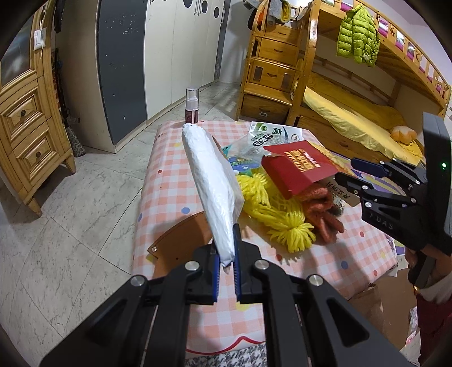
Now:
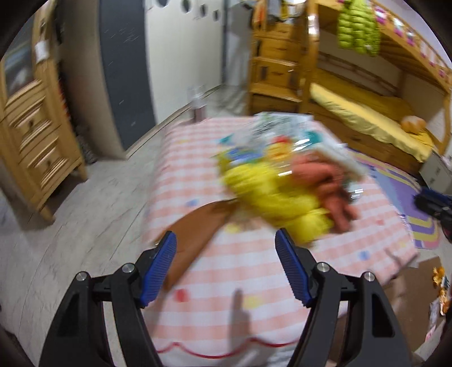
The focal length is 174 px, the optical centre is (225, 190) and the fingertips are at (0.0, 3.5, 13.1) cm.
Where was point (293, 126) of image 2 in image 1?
[288, 138]
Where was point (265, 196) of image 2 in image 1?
[259, 207]
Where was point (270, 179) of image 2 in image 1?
[263, 191]
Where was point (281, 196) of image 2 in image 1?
[273, 207]
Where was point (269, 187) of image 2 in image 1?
[262, 199]
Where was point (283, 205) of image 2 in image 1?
[275, 216]
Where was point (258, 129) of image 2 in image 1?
[254, 140]
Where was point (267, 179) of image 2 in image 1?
[260, 190]
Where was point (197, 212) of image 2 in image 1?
[192, 220]
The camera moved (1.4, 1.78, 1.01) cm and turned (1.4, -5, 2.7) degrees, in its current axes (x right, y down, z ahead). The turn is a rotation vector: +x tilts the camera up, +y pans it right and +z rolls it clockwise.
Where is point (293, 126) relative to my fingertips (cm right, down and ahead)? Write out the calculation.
In image 1: (288, 138)
Lens distortion: too large to triangulate
Depth ≈ 28.7 cm
Right of the camera ≈ 12.6 cm
Down from the camera ≈ -11.9 cm
Offset = (right, down, depth) - fingertips = (12.6, -11.9, 28.7) - (0.0, 3.5, 13.1) = (12.6, -15.4, 15.6) cm
Between the fingers? no
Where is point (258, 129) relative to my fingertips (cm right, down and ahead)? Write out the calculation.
In image 1: (254, 140)
Lens distortion: too large to triangulate
Depth ≈ 27.0 cm
Right of the camera ≈ 5.3 cm
Down from the camera ≈ -10.1 cm
Offset = (right, down, depth) - fingertips = (5.3, -10.1, 27.0) - (0.0, 3.5, 13.1) = (5.3, -13.6, 13.9) cm
Between the fingers? no
